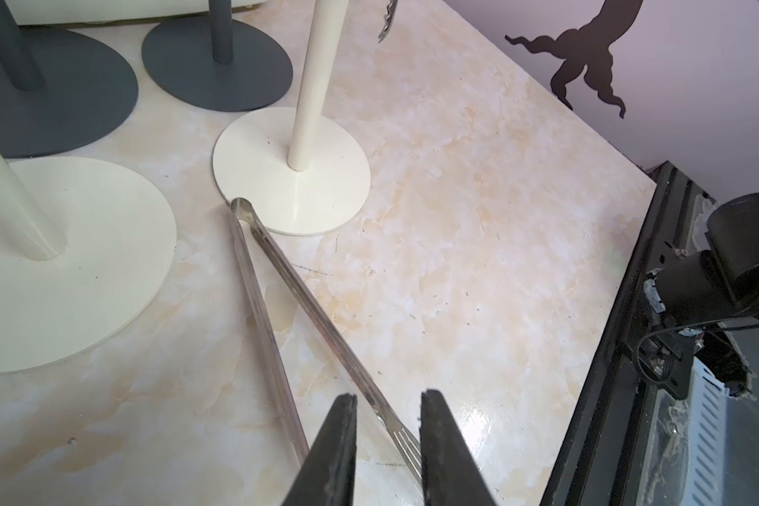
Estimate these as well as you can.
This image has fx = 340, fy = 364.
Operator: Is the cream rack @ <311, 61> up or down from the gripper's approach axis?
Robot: It's up.
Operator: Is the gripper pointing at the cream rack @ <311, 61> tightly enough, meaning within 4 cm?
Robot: No
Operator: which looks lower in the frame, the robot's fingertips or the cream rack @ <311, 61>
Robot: In the frame, the robot's fingertips appear lower than the cream rack @ <311, 61>.
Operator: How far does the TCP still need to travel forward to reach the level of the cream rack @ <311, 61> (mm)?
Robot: 190 mm ahead.
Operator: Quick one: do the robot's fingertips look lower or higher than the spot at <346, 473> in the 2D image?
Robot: In the 2D image, the robot's fingertips appear higher than the spot at <346, 473>.
